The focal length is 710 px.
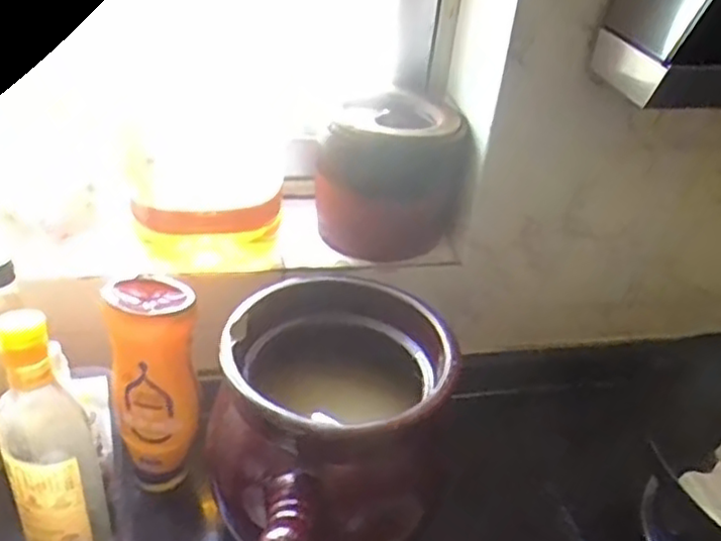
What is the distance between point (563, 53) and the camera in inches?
27.00

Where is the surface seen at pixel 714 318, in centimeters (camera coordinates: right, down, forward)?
(47.2, 6.4, 95.2)

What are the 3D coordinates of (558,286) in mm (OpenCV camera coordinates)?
(250, 20, 900)

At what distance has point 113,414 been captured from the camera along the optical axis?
2.141ft

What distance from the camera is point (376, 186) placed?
77.2 cm

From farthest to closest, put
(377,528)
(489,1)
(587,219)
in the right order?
(587,219) → (489,1) → (377,528)

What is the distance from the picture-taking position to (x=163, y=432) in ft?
2.19

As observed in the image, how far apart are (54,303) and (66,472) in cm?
23.5

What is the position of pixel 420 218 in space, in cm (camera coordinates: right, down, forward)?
(6.6, -5.7, 78.3)

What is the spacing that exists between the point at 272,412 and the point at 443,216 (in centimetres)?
34.3

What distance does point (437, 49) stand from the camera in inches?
33.58

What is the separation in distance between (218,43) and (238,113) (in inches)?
3.35

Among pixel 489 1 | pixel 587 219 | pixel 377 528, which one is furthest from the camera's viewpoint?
pixel 587 219

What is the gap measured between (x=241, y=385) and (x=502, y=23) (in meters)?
0.43

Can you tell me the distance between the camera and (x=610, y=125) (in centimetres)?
71.3

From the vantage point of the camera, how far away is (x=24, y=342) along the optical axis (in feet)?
1.64

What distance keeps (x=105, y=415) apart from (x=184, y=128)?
39.3 cm

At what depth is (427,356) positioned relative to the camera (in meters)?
0.63

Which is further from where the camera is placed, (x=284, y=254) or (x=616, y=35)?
(x=284, y=254)

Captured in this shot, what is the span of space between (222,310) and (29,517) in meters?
0.25

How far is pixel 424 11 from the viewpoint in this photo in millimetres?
806

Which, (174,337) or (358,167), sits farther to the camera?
(358,167)
